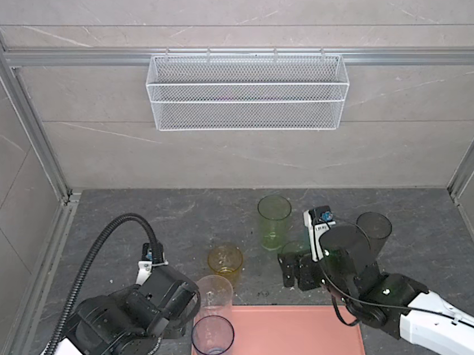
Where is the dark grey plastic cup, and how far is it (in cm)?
(373, 233), 94.2 cm
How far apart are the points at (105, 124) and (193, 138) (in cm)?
23.4
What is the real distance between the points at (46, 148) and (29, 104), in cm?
13.3
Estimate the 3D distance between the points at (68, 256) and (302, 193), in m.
0.682
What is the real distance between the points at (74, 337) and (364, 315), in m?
0.385
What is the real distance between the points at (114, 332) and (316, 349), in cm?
57.1
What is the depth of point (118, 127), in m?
1.101
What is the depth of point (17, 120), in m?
1.043
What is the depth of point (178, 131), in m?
1.109
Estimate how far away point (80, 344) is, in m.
0.454
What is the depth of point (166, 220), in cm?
115.4
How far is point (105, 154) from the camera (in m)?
1.185
